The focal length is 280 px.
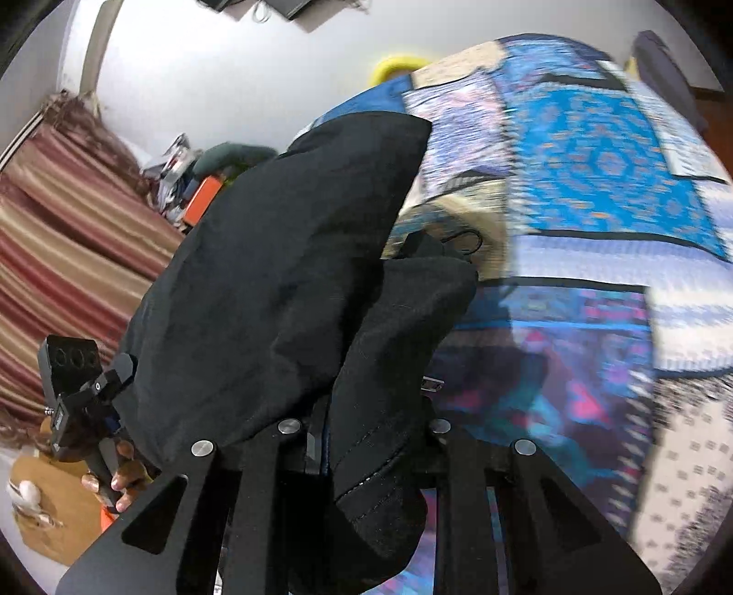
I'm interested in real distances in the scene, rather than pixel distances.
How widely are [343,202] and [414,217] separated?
174mm

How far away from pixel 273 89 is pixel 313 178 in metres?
1.413

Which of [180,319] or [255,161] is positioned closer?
[180,319]

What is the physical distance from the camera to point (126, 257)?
1320 mm

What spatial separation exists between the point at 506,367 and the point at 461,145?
310 millimetres

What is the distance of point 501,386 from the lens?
15.6 centimetres

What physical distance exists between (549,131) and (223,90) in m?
1.559

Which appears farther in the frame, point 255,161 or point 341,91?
point 255,161

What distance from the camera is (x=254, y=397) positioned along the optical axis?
0.371 ft

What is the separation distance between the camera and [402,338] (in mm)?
112

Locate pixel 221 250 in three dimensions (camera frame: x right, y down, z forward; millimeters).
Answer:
(-74, -29, 140)

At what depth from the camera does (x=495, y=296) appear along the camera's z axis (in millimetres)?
185

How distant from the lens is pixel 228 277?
0.441 ft

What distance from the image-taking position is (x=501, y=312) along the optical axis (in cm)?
17.6

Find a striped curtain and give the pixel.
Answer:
(69,220)

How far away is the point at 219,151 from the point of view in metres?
1.238

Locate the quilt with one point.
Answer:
(596, 183)

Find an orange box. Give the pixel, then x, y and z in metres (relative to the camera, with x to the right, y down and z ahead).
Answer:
[202,197], at (-0.805, -0.550, 1.235)

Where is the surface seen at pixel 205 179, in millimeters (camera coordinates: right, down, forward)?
(-800, -652, 1225)
